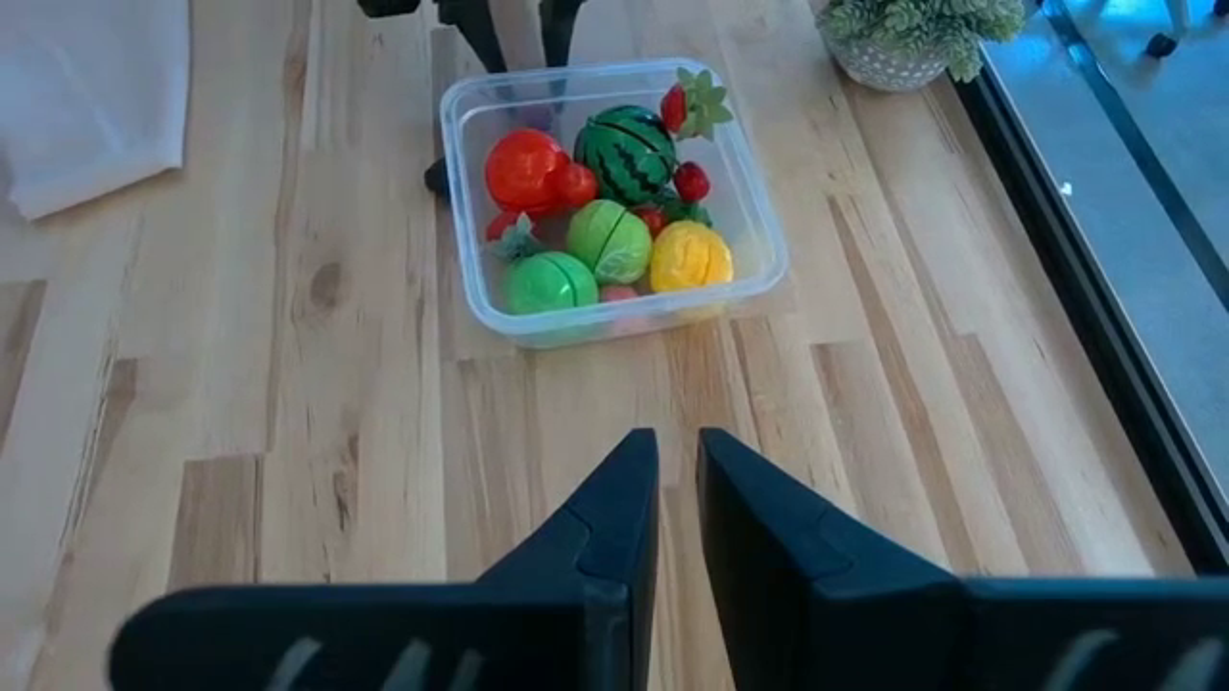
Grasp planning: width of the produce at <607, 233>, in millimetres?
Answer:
54 millimetres.
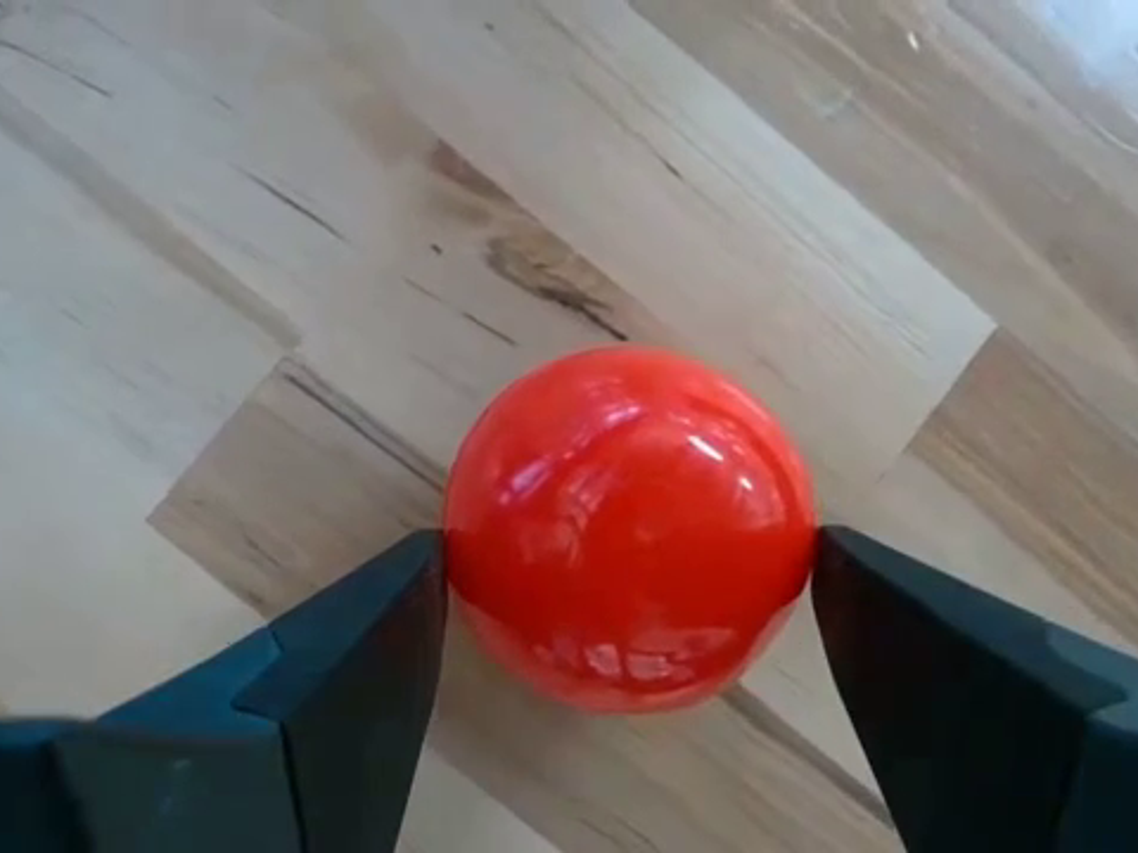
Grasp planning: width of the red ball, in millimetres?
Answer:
51 millimetres.
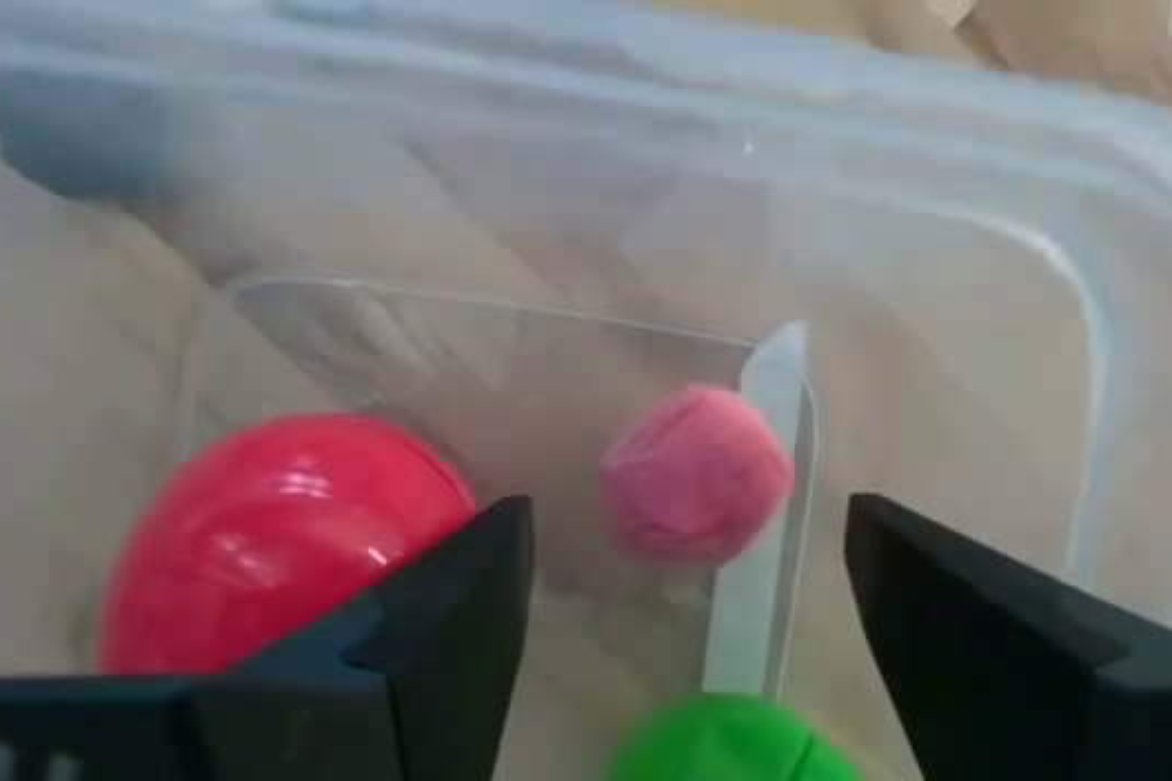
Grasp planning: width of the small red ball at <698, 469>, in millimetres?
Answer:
32 millimetres.
